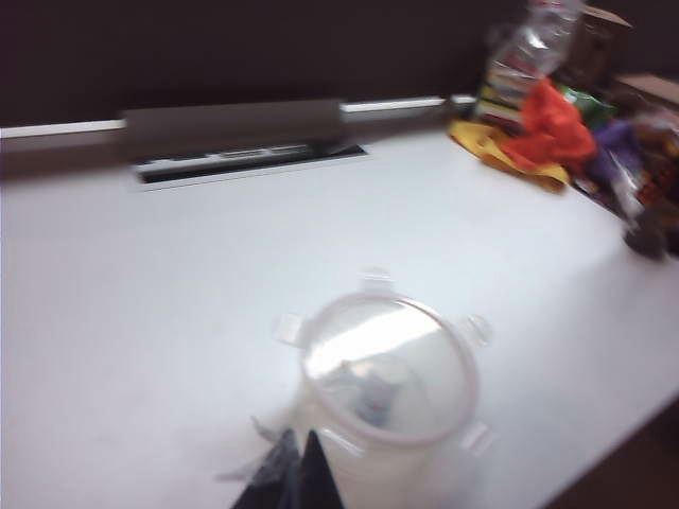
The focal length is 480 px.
Question: The lid, left or right of the fingertips, and how much? Answer in a sentence.
Answer: To be in line with the lid, the fingertips should slide 50 mm to the right.

Question: I need the approach-axis distance from the fingertips to the lid. Answer in a sentence.
Answer: For the fingertips to be even with the lid, the arm must advance 289 mm.

